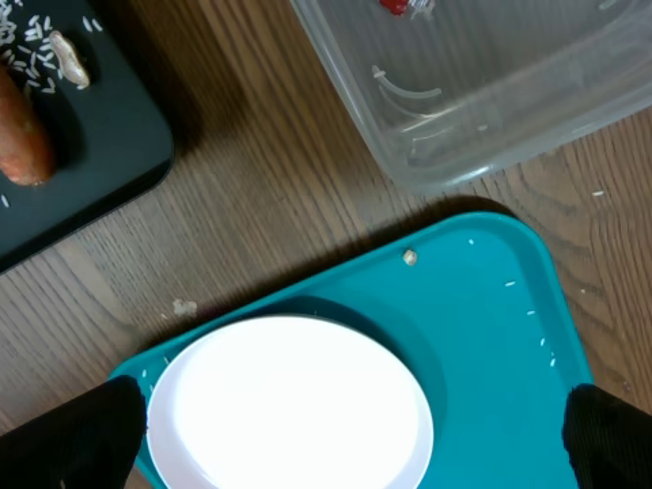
<question>I want to know how far point (446, 265) is from the camera. Round it.</question>
<answer>27cm</answer>
<question>Can you tell how far point (333, 429) is from the camera? Round it.</question>
<answer>30cm</answer>
<question>Point (446, 265) and point (448, 235): distance? Round it.</question>
<answer>2cm</answer>
<question>Check: point (300, 241) nearer than 20cm to camera? True or false?</question>
<answer>False</answer>
<question>How far away does point (93, 241) sit from the point where this was shot? Round it.</question>
<answer>27cm</answer>
<question>Report the depth value at point (448, 235). Round it.</question>
<answer>26cm</answer>
